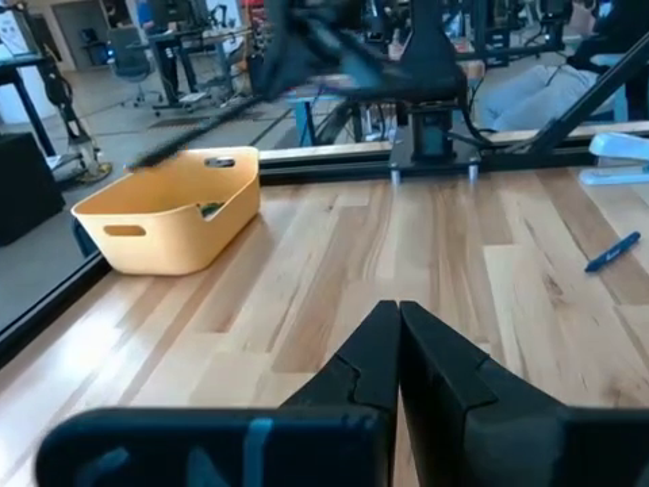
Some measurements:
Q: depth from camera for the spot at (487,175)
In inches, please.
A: Roughly 23.1 in
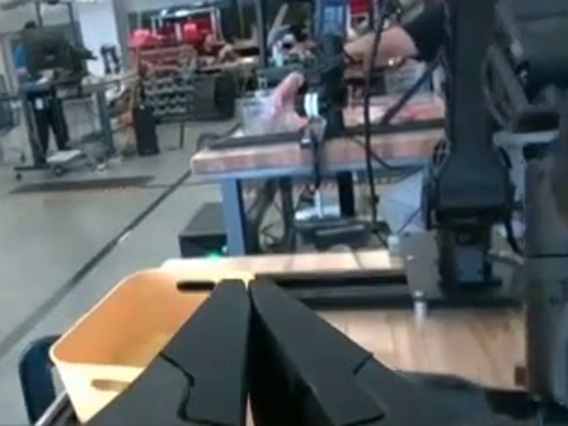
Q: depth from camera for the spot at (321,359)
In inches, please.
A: Roughly 2.9 in
